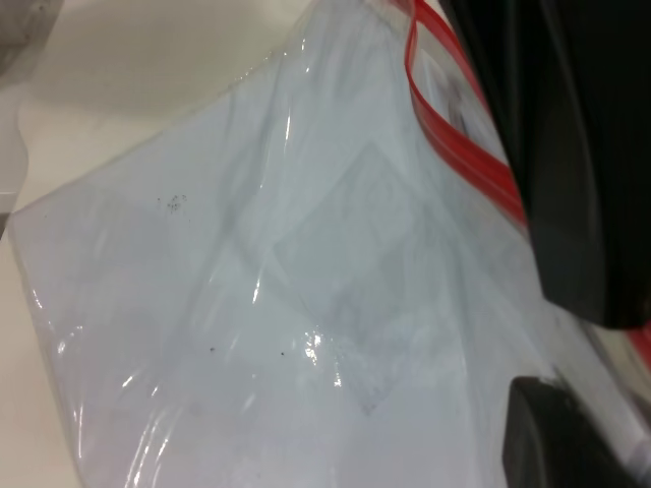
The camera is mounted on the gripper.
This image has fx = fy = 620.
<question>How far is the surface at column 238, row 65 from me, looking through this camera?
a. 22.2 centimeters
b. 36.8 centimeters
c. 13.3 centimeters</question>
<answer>b.</answer>
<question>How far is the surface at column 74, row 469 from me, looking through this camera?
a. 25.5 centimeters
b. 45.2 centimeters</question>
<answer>a.</answer>
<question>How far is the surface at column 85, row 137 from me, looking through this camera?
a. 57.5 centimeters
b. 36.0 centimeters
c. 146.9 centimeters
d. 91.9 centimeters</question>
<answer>b.</answer>
